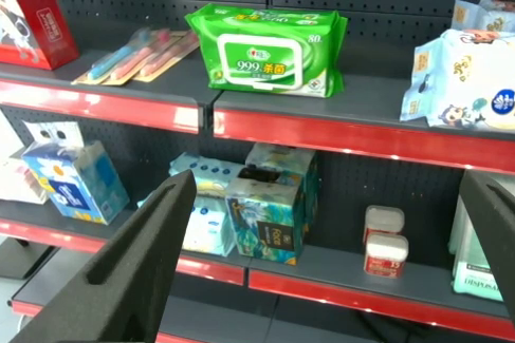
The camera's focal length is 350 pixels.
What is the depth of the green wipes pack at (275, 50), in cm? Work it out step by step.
Actual span ≈ 18.4 cm
Opposite edges: (201, 46), (337, 55)
Apparent span = √((337 − 201)² + (55 − 46)²) = 136 px
Depth = focal length × actual span ÷ apparent span = 350 × 18.4 ÷ 136 = 47.4 cm
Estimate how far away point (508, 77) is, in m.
0.377
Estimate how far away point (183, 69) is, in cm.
55.6
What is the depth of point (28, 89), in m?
0.530
